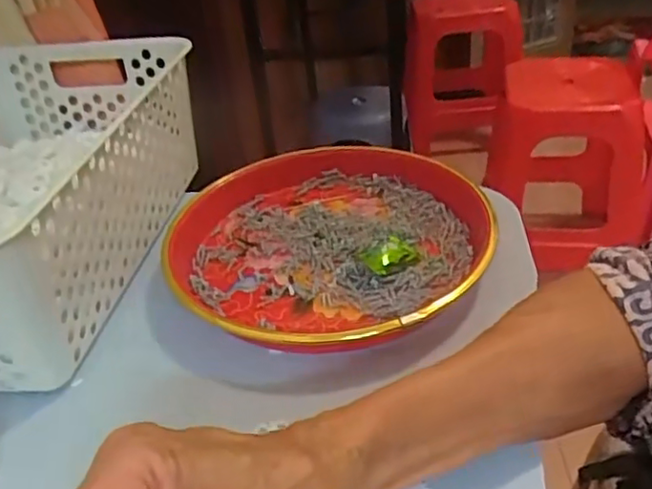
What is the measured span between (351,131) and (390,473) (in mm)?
2057

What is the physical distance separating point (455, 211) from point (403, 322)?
0.475ft

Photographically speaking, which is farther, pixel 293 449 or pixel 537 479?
pixel 537 479

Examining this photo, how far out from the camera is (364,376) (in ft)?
1.16

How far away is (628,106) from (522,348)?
1.23 metres

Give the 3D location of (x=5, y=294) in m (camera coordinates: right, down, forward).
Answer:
(-0.159, 0.025, 0.312)

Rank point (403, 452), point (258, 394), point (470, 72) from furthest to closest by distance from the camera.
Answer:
point (470, 72) → point (258, 394) → point (403, 452)

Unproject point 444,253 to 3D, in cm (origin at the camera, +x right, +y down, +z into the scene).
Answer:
(8.1, 0.6, 42.4)

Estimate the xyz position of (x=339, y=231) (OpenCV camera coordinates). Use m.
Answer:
(0.010, -0.009, 0.457)

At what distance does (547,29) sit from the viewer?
8.335ft

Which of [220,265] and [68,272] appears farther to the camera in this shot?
[220,265]

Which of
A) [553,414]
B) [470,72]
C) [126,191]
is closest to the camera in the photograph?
[553,414]

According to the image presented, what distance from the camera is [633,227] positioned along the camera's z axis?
1495mm

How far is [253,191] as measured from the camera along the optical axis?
507 millimetres

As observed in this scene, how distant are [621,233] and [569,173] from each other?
1.073ft

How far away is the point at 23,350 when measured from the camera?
13.42 inches

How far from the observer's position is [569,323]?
294 millimetres

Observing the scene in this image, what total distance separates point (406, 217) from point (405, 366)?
14.3 centimetres

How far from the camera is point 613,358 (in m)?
0.29

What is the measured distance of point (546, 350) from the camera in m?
0.28

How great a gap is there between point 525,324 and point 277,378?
14.1 cm

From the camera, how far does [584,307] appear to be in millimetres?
301

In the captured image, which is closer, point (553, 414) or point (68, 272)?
point (553, 414)
